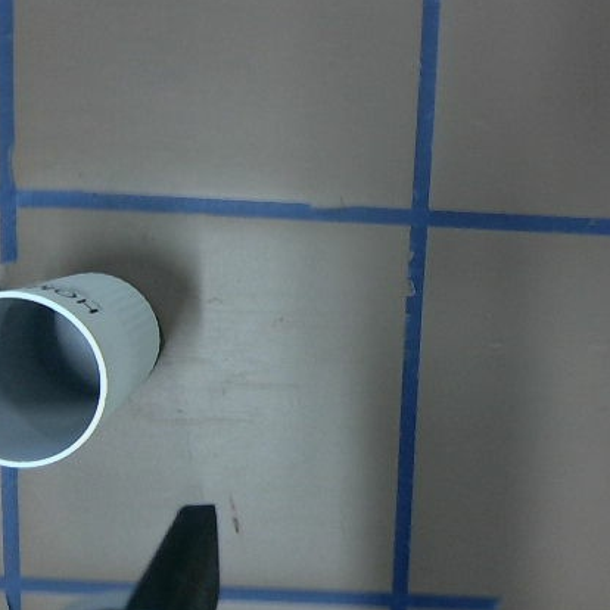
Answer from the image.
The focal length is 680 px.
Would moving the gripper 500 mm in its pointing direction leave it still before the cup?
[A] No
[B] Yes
[A]
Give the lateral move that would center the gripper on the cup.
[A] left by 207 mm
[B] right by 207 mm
[A]
